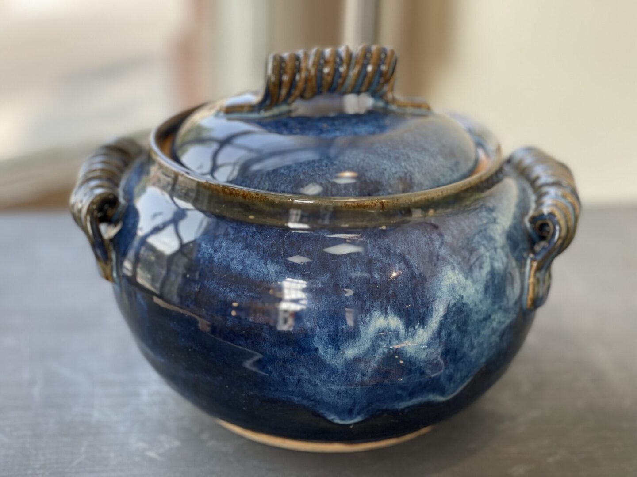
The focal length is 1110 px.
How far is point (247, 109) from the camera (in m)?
0.56
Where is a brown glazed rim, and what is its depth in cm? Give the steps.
Position in the image: (308, 205)
Edge pixels: (152, 180), (489, 180)
Span in the image = 489 - 152 = 337 px
Actual span ≈ 15.4 cm
Depth = focal length * actual span / span in the image = 1110 * 15.4 / 337 = 50.7 cm
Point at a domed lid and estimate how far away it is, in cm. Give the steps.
Position in the image: (327, 133)
Edge pixels: (179, 130), (473, 138)
Span in the image = sqrt((473 - 179)^2 + (138 - 130)^2) = 294 px
Actual span ≈ 14.4 cm
Depth = focal length * actual span / span in the image = 1110 * 14.4 / 294 = 54.4 cm
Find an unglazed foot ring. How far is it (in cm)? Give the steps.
Position in the image: (318, 444)
Edge pixels: (216, 421), (427, 430)
Span in the image = sqrt((427 - 216)^2 + (430 - 421)^2) = 211 px
Actual span ≈ 10.9 cm
Depth = focal length * actual span / span in the image = 1110 * 10.9 / 211 = 57.3 cm
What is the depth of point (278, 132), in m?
0.54
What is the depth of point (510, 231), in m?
0.54
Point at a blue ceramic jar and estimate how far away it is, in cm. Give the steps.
Position in the image: (327, 252)
Edge pixels: (86, 233), (548, 267)
Span in the image = sqrt((548 - 86)^2 + (267 - 233)^2) = 463 px
Actual span ≈ 21.7 cm
Depth = focal length * actual span / span in the image = 1110 * 21.7 / 463 = 52.0 cm
